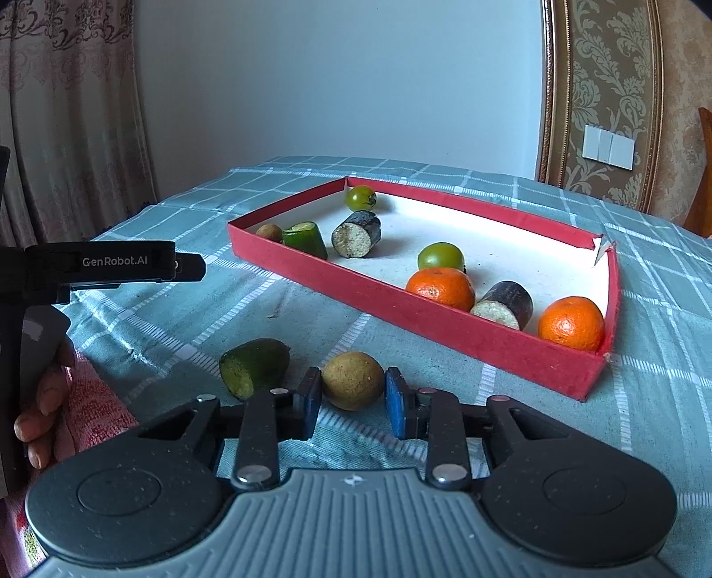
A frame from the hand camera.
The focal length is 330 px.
i need the depth for the red tray near [445, 318]
Options: 124 mm | 185 mm | 276 mm
185 mm
The spot at pixel [397, 399] or the round yellow-brown fruit near [352, 379]: which one is nearer the camera?
Options: the round yellow-brown fruit near [352, 379] | the spot at pixel [397, 399]
the spot at pixel [397, 399]
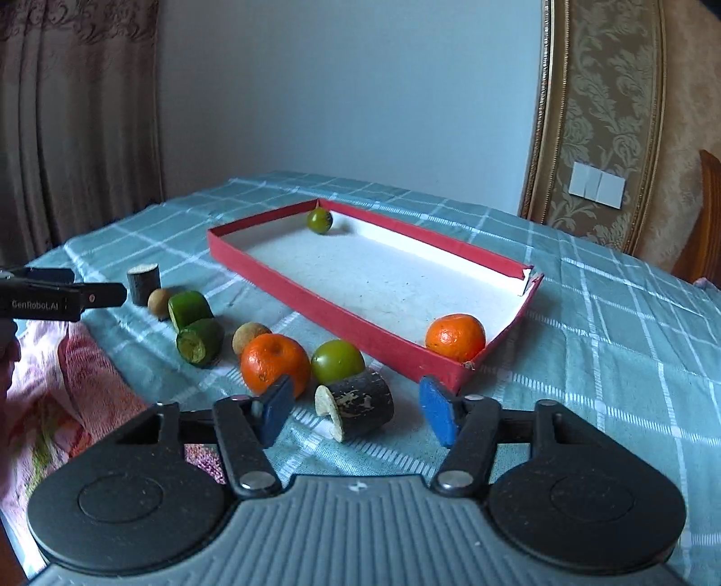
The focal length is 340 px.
i need the depth for the counter near [586, 315]
Options: 320 mm | 93 mm | 140 mm | 212 mm
320 mm
The spot at pixel [234, 572] or the spot at pixel [635, 243]: which one is nearer the camera?
Options: the spot at pixel [234, 572] | the spot at pixel [635, 243]
the spot at pixel [234, 572]
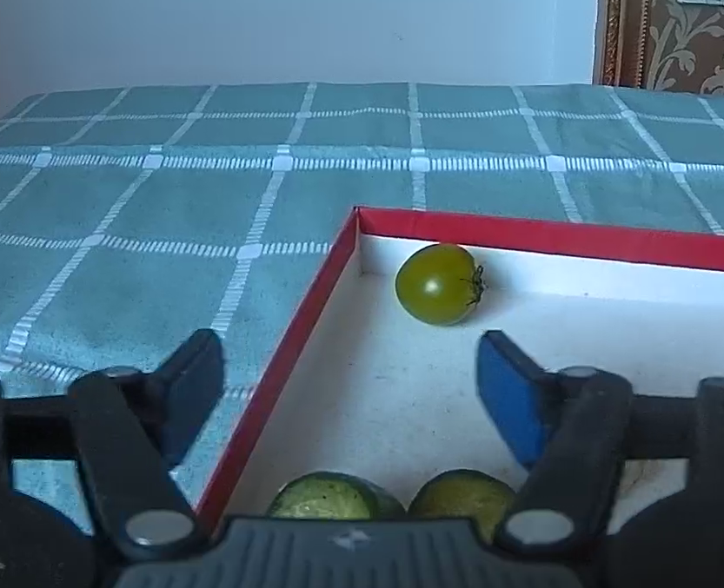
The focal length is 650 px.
i need the depth for the green tomato near [437, 284]
Options: 522 mm | 261 mm
261 mm
The spot at pixel [685, 290] or the spot at pixel [279, 358]: which one is nearer the camera?
Options: the spot at pixel [685, 290] | the spot at pixel [279, 358]
the spot at pixel [279, 358]
